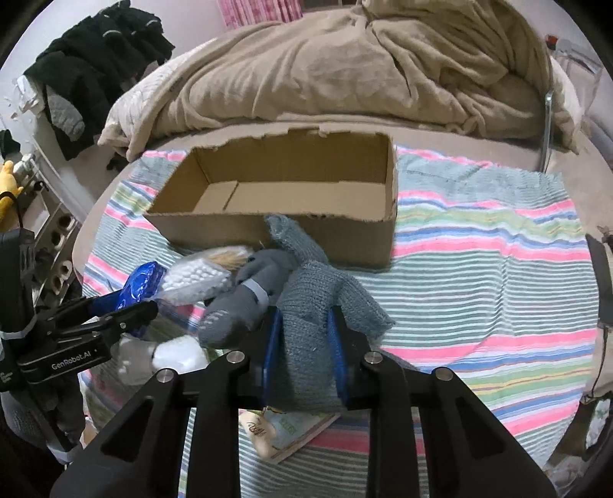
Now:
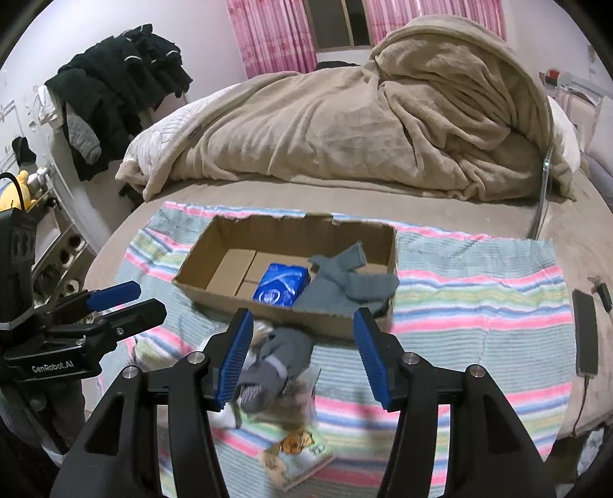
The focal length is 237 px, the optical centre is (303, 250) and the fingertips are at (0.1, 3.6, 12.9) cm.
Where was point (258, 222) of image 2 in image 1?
[237, 145]
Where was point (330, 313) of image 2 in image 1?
[318, 214]
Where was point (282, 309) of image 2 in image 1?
[260, 215]
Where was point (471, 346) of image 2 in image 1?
[490, 271]
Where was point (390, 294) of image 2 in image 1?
[390, 202]
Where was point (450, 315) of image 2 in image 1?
[464, 235]
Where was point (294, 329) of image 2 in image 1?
[278, 249]
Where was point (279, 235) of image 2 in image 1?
[261, 158]
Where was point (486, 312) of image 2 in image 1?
[503, 236]
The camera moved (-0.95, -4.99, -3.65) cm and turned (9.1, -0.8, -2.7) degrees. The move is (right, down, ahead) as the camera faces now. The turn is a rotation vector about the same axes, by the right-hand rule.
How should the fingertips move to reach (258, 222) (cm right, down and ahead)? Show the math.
Same point in image 1: (237, 145)
Lens distortion: too large to triangulate
Estimated depth ≈ 31.8 cm
Right of the camera ≈ -6.2 cm
Down from the camera ≈ -3.9 cm
From the fingertips = (right, down, depth) - fingertips = (-6.2, -3.9, 31.8) - (0.1, 3.6, 12.9) = (-6.3, -7.5, 18.9) cm
Would the fingertips close on that exact spot? no
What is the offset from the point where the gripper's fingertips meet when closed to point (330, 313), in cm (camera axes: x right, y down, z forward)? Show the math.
Same point in image 1: (318, 214)
Lens distortion: small
Without the rotation = (318, 214) rotated by (-9.1, 0.8, 2.7) degrees = (322, 253)
Shift in y = 253 - 313 = -60 px
Pixels from centre = 253 - 250 = 3 px
Depth = (focal length · move down - pixels from centre · move ahead) / shift = (237 · (-4.99) - 3 · (-3.65)) / (-60) = (-1182.63 - (-10.95)) / (-60) = -1171.68 / (-60) = 19.5 cm
Right of the camera ≈ 2.3 cm
Down from the camera ≈ 5.4 cm
From the fingertips = (right, down, depth) - fingertips = (2.3, 5.4, 19.5) - (0.1, 3.6, 12.9) = (2.2, 1.8, 6.6) cm
Would the fingertips close on that exact spot? no
